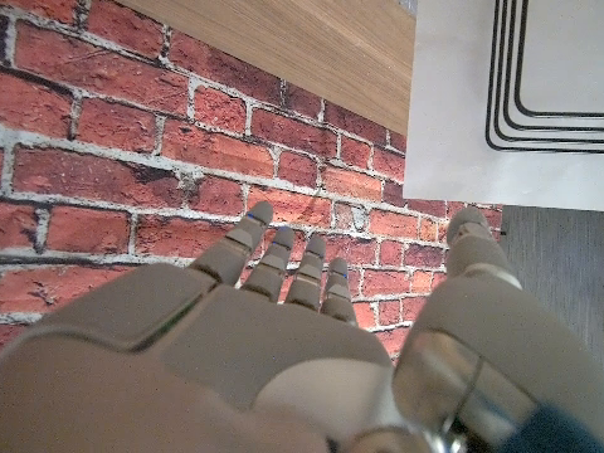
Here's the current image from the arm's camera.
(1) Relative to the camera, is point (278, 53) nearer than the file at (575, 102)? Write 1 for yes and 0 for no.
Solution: 0
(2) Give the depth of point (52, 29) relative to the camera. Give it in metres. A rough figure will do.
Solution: Roughly 0.42 m
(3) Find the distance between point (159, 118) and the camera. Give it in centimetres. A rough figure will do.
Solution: Roughly 47 cm
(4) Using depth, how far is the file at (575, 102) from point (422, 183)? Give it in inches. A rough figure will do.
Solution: Roughly 6 in
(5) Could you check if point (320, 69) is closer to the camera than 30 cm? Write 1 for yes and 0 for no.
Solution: 0
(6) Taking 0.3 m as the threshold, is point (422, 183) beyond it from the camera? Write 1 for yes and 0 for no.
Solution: 0
